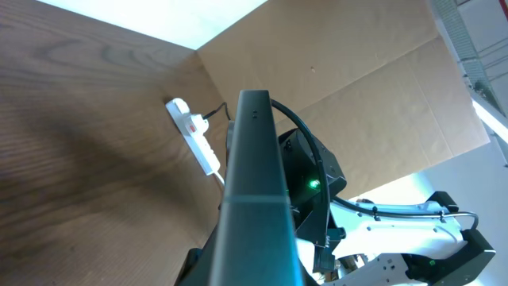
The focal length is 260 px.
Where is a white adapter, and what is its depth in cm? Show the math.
Pixel: (191, 123)
Endpoints: (177, 98), (218, 167)
Size in pixels = sqrt((218 - 177)^2 + (167 - 98)^2) = 80 px
Physical size ≈ 20.5 cm
Depth = focal length * physical size / size in pixels = 260 * 20.5 / 80 = 66.6 cm
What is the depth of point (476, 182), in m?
2.493
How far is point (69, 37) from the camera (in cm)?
45.3
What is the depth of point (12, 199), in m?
0.269
